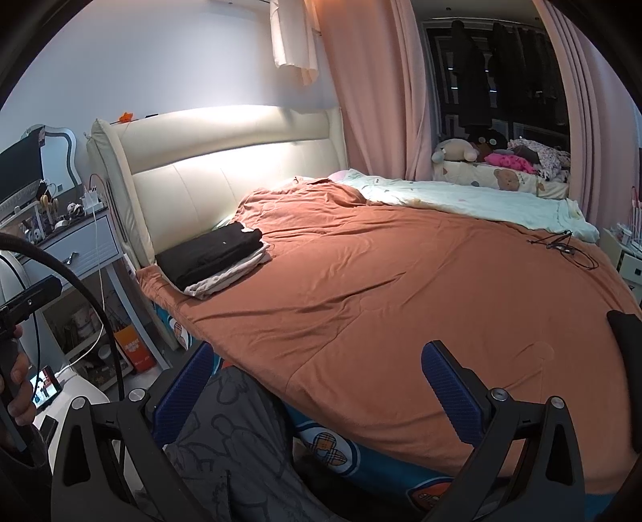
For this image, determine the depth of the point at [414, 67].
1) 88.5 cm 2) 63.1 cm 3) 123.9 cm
3
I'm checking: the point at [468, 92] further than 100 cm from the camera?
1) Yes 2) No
1
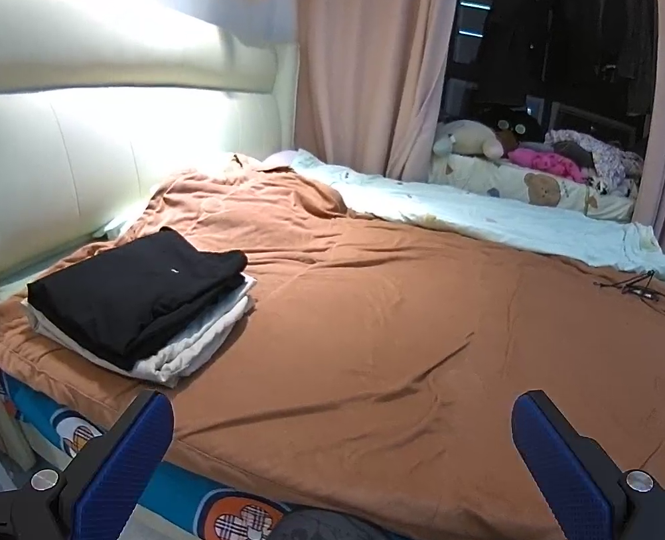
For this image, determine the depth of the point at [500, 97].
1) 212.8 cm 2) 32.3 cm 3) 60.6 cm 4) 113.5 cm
1
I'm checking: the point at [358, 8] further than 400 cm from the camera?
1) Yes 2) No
2
